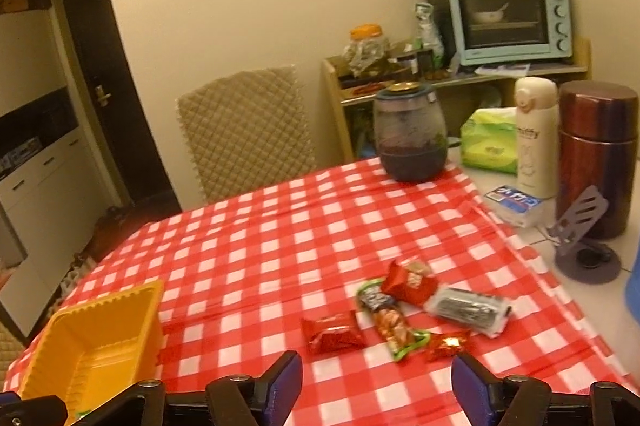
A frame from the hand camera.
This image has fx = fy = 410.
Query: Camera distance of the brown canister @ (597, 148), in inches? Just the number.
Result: 16.9
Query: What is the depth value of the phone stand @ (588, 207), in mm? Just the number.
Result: 421
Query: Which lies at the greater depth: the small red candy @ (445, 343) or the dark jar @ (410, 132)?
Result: dark jar
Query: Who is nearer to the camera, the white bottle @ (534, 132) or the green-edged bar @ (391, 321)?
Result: green-edged bar
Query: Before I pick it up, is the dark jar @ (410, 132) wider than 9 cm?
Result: yep
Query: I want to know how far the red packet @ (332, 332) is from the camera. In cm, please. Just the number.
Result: 41.2
